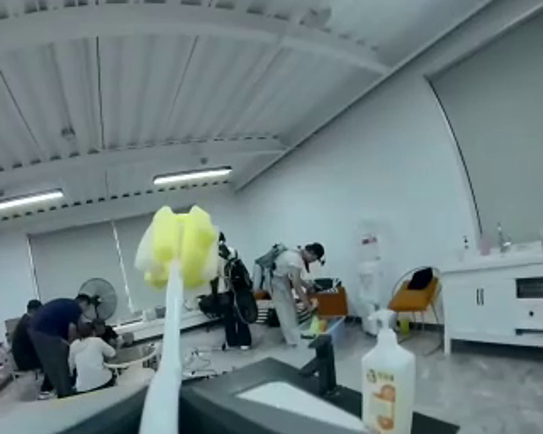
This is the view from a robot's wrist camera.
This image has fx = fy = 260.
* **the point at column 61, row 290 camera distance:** 339 centimeters
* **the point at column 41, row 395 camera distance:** 163 centimeters
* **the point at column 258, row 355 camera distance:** 291 centimeters
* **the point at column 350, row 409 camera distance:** 64 centimeters
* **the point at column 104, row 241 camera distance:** 406 centimeters
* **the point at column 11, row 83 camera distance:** 115 centimeters
